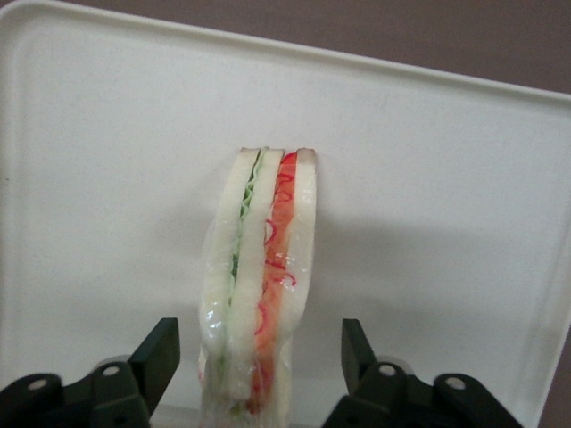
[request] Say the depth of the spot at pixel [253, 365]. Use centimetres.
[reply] The camera sees the spot at pixel [253, 365] at a depth of 13.8 cm.
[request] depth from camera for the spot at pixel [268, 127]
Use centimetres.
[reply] In camera coordinates, the spot at pixel [268, 127] has a depth of 21.0 cm.
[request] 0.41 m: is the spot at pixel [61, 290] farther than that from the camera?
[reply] no
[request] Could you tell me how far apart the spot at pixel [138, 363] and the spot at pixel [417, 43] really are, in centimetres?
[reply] The spot at pixel [417, 43] lies at a distance from the spot at pixel [138, 363] of about 21.6 cm.
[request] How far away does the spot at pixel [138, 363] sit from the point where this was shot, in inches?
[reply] Relative to the camera, the spot at pixel [138, 363] sits at a depth of 4.6 in.
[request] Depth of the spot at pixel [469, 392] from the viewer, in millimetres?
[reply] From the viewpoint of this photo, the spot at pixel [469, 392] is 97 mm away.
